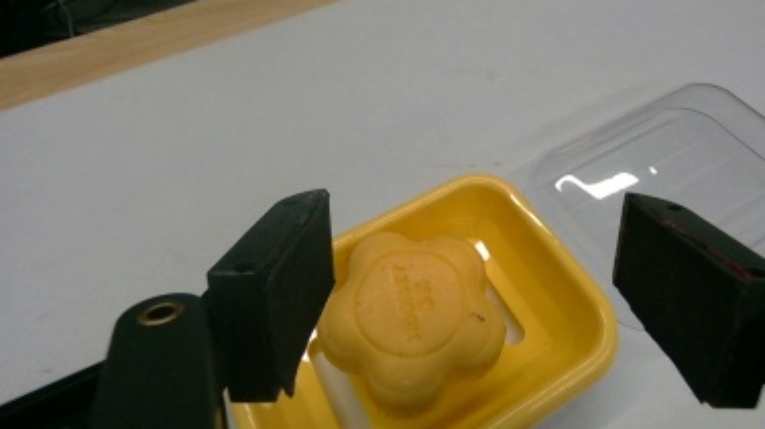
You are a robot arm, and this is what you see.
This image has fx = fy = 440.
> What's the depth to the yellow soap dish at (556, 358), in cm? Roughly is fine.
approx. 17 cm
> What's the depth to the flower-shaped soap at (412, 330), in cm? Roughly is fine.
approx. 14 cm
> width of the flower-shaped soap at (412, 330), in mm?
approx. 60 mm
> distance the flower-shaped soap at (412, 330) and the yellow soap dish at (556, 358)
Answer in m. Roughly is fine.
approx. 0.06 m
